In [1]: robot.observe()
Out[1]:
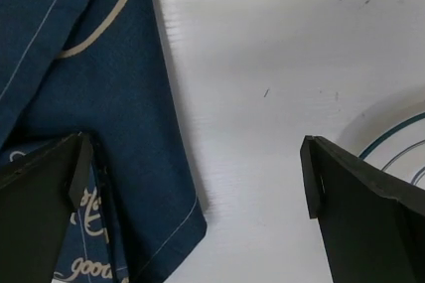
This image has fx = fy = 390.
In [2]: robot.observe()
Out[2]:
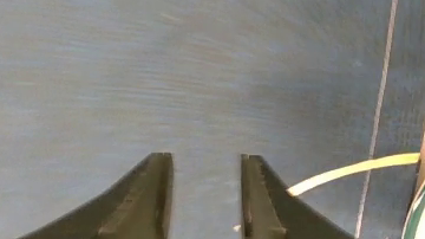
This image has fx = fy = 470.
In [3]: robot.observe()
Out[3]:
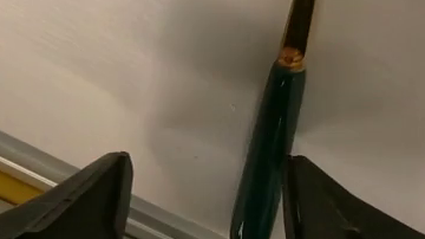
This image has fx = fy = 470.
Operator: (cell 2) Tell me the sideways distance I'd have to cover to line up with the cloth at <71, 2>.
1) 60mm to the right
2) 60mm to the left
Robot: 2)
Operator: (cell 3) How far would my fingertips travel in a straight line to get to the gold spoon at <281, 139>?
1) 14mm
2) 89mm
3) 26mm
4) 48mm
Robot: 3)
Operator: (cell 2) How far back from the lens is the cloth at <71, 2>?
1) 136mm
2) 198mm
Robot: 2)
